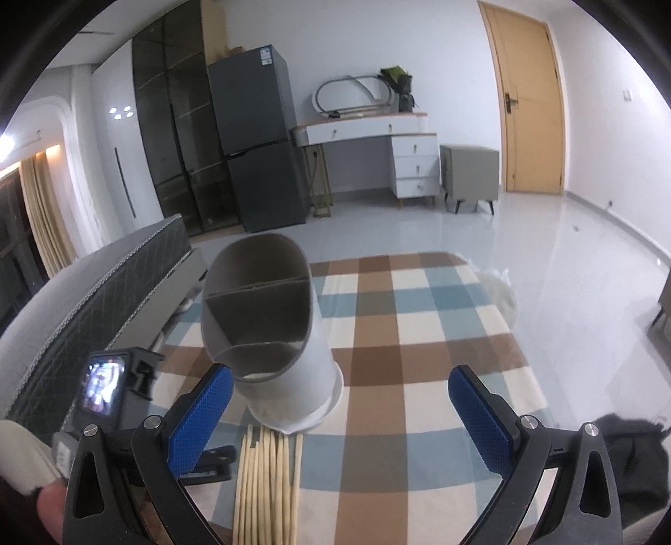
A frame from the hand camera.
Point to the grey oval plastic utensil holder.
273,327
